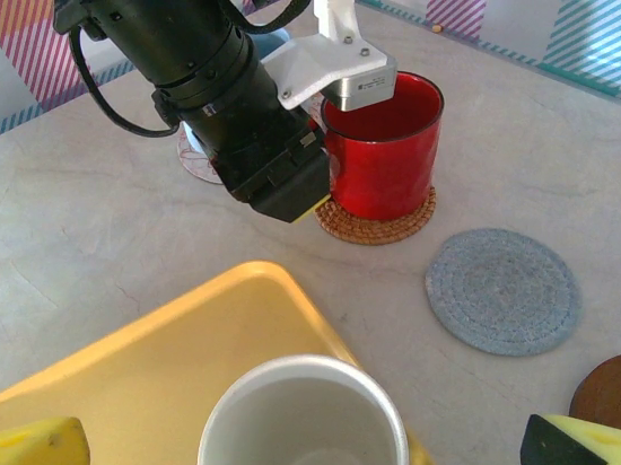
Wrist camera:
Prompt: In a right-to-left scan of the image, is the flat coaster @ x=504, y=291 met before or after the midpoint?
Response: Before

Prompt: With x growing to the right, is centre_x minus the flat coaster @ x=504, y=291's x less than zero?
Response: Yes

